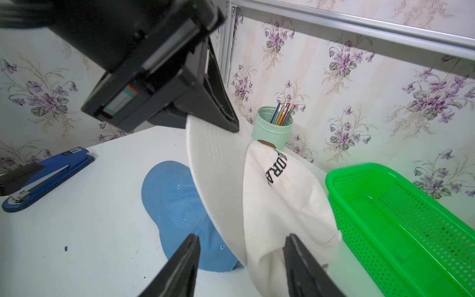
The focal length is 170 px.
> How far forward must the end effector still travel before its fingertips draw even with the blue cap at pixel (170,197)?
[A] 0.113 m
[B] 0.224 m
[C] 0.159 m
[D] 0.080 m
[C]
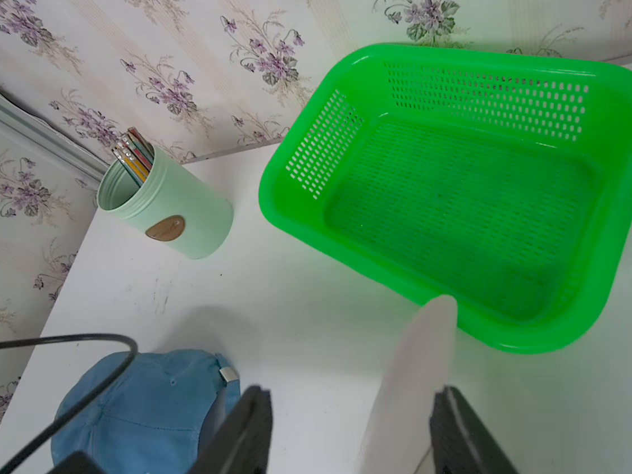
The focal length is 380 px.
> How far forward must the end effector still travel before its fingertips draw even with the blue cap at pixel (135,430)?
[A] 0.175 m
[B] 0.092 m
[A]
